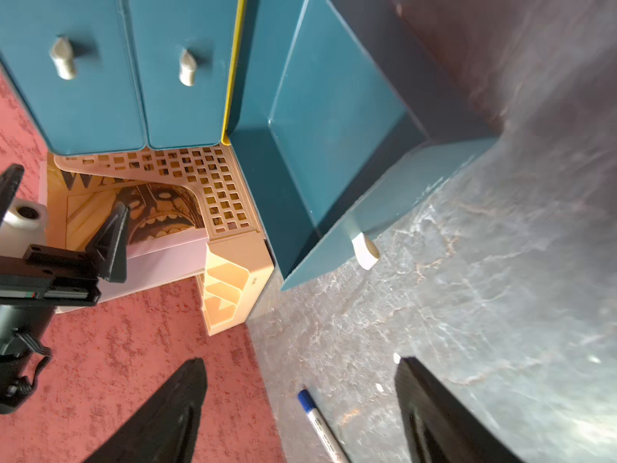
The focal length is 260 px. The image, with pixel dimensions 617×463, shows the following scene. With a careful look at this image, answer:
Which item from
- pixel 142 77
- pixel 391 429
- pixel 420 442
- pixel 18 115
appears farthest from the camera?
pixel 18 115

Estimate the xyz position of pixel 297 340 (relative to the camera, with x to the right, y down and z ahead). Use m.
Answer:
(-0.019, 0.157, 0.407)

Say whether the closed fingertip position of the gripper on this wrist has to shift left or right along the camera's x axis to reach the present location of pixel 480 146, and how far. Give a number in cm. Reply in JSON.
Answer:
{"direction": "right", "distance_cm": 8.7}

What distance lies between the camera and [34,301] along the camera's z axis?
0.715ft

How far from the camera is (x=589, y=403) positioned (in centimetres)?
12.8

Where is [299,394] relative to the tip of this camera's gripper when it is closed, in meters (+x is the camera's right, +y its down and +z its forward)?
(-0.012, 0.187, 0.310)

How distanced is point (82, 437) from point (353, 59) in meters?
0.786

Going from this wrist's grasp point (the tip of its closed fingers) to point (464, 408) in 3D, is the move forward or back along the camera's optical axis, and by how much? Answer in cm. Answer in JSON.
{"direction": "back", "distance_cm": 2.4}

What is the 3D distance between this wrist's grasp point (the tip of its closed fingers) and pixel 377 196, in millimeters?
81

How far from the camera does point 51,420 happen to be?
1.662 ft

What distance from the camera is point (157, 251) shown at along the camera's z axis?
380 mm

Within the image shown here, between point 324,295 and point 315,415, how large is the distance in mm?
186

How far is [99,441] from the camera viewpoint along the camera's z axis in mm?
521

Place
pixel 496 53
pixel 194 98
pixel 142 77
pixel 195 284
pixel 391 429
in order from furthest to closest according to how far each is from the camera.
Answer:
pixel 195 284, pixel 391 429, pixel 194 98, pixel 142 77, pixel 496 53

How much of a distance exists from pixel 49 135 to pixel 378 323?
31.8 centimetres

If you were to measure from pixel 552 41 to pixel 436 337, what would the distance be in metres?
0.164

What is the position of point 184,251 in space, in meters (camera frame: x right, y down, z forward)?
(-0.201, 0.030, 0.409)

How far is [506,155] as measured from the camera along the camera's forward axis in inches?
5.29

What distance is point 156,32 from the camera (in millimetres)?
175

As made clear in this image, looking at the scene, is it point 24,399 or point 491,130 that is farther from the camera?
point 24,399

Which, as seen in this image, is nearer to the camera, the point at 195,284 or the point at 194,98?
the point at 194,98

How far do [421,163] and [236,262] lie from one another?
33.6 centimetres

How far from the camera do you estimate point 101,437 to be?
0.524 meters

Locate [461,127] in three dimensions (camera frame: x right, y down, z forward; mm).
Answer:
(67, -43, 117)

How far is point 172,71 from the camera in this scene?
0.201m

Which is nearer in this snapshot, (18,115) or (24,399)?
(24,399)

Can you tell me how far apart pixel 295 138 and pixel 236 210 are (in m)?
0.204
